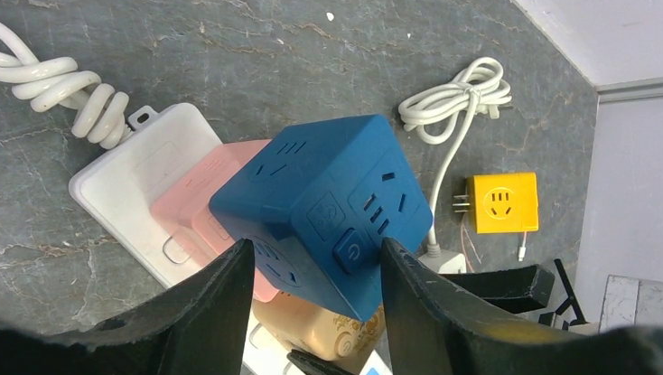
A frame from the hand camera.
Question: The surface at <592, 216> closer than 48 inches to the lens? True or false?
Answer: True.

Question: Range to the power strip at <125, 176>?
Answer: Approx. 7.7 inches.

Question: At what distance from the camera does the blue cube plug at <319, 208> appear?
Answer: Approx. 5.0 inches.

